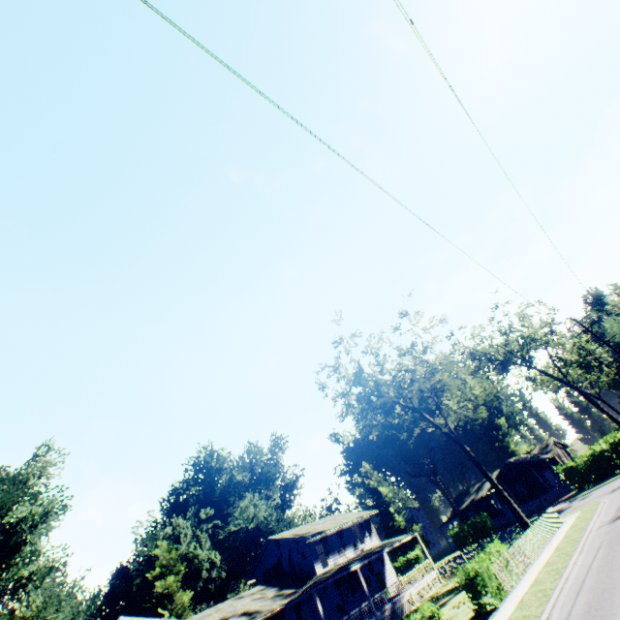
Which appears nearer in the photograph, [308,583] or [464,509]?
[308,583]

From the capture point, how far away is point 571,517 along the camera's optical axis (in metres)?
25.6

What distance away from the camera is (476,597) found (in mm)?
15352

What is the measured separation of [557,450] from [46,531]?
72169 millimetres

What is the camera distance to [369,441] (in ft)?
259

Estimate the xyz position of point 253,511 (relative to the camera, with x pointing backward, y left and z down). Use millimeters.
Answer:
(-41531, 7592, 26930)

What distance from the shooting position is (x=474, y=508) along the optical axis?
54.8 metres

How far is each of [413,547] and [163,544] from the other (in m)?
40.5

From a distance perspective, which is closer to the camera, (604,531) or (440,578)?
(604,531)

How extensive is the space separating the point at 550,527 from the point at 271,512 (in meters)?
32.8

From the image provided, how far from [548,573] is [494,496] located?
4060 centimetres

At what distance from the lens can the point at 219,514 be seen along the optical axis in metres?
46.2

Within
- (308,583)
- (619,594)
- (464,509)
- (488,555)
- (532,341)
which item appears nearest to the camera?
(619,594)

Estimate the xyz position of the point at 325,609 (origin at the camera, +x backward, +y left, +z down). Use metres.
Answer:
(-27.00, -1.31, 26.11)

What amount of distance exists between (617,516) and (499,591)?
957cm

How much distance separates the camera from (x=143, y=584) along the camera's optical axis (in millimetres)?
40844

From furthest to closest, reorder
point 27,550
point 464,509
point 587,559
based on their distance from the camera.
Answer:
1. point 464,509
2. point 27,550
3. point 587,559

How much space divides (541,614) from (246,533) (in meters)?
41.3

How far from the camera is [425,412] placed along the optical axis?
75.8 metres

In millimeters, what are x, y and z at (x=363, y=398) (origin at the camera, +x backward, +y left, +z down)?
(-31328, -5433, 8958)

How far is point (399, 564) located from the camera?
50594 mm

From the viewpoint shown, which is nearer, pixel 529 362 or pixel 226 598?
pixel 226 598

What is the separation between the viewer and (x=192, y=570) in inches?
1641
